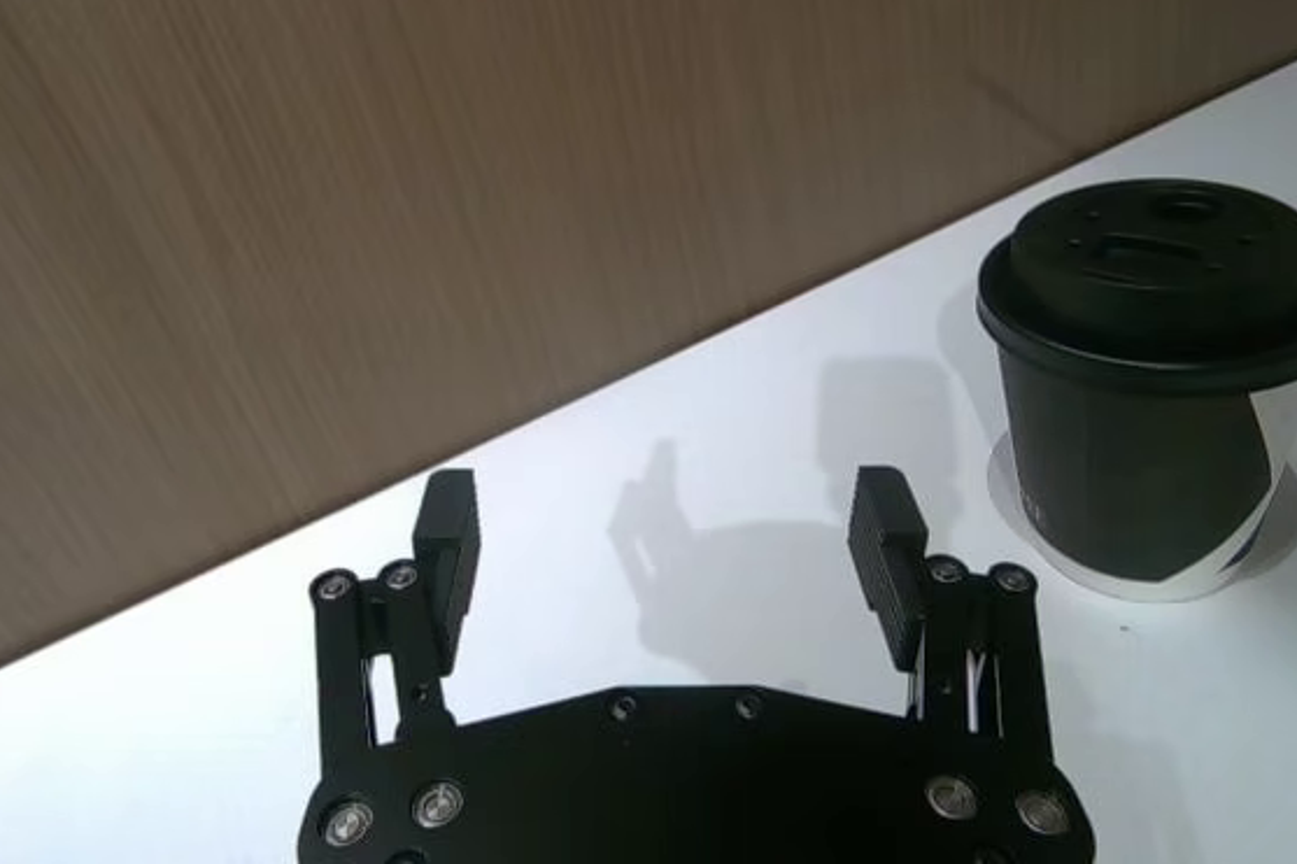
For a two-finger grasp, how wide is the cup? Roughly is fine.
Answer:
9 centimeters
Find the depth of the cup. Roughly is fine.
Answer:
22 centimeters
